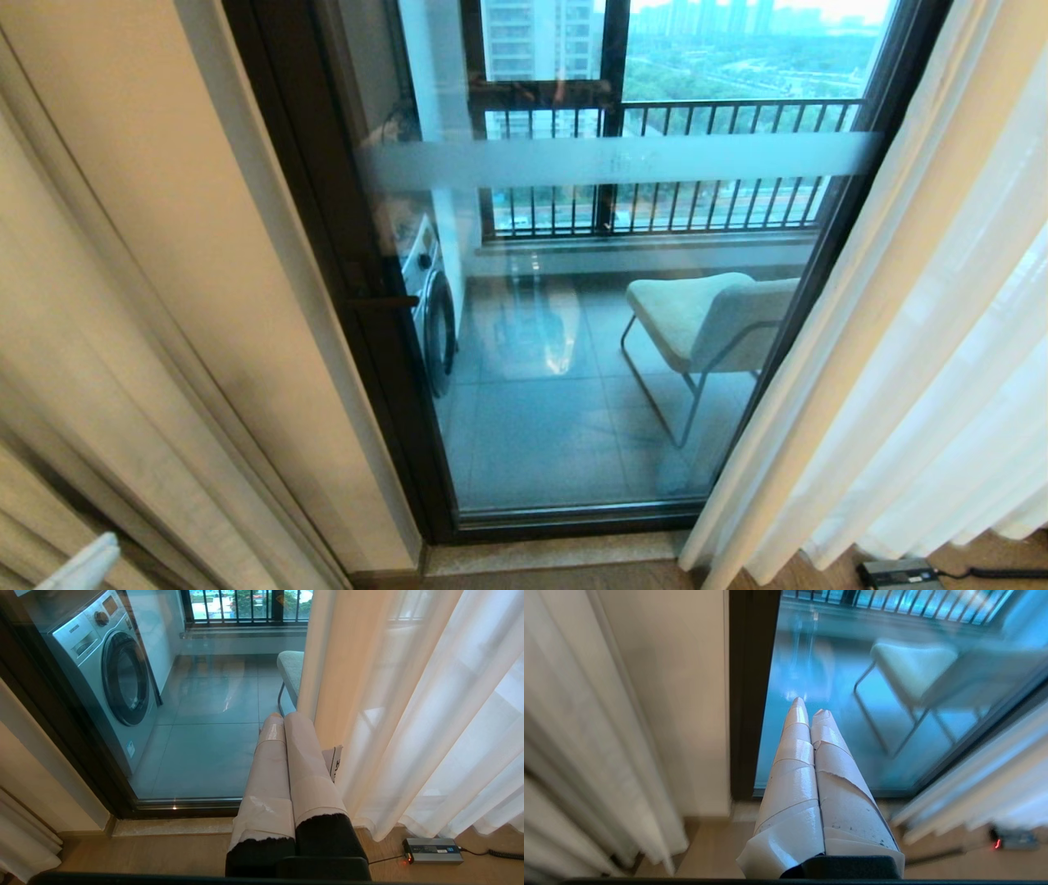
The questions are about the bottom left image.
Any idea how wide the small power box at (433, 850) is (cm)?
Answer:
10.5 cm
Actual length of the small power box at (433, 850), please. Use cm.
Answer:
24.0 cm
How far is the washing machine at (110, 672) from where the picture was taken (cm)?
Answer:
78.4 cm
